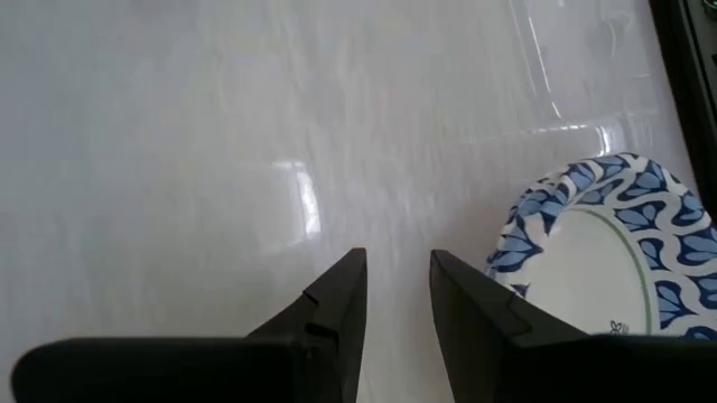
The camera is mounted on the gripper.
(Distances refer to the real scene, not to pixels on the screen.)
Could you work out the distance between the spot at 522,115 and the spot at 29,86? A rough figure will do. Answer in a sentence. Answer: The distance of the spot at 522,115 from the spot at 29,86 is about 28 cm.
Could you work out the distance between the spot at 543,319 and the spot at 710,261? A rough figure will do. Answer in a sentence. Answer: The distance of the spot at 543,319 from the spot at 710,261 is about 23 cm.
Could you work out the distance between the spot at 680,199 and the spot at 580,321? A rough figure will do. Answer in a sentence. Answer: The distance of the spot at 680,199 from the spot at 580,321 is about 9 cm.
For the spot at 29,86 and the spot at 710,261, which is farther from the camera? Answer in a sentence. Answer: Measured from the camera, the farther of the spot at 29,86 and the spot at 710,261 is the spot at 710,261.
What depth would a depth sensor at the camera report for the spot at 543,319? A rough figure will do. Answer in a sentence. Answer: In camera coordinates, the spot at 543,319 has a depth of 6 cm.
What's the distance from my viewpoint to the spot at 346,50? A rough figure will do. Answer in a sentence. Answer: The estimated depth of the spot at 346,50 from the camera is 21 cm.
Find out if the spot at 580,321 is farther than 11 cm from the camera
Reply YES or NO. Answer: YES
